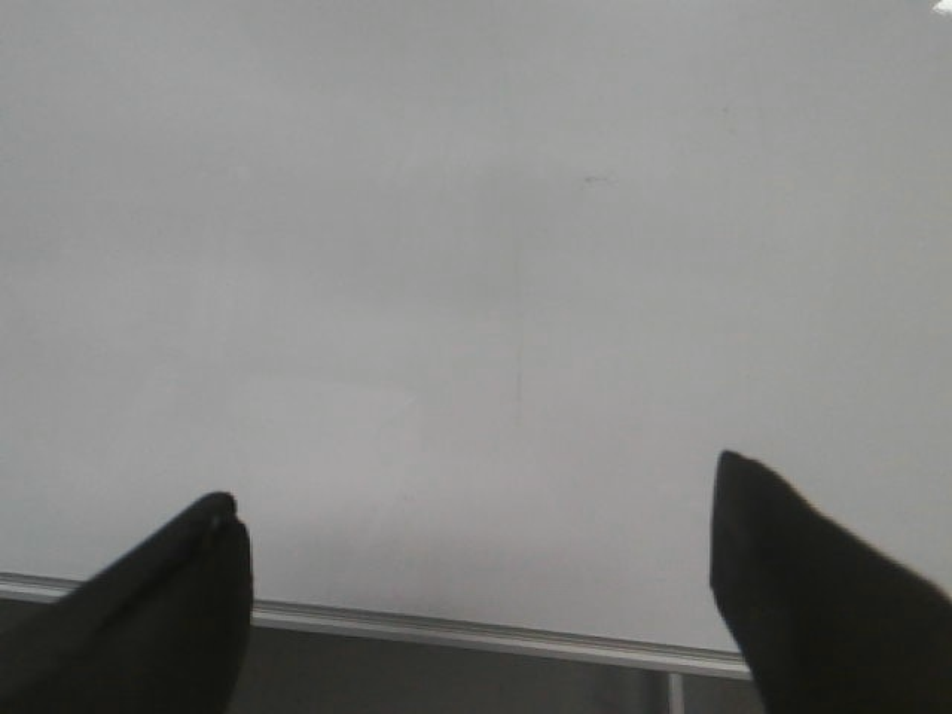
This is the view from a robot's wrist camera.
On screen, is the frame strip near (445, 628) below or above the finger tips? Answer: below
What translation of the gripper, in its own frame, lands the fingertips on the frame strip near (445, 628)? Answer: 1.6 cm left, 20.2 cm down, 20.4 cm forward
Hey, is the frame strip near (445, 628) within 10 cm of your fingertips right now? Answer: no
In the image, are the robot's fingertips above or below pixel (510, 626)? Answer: above
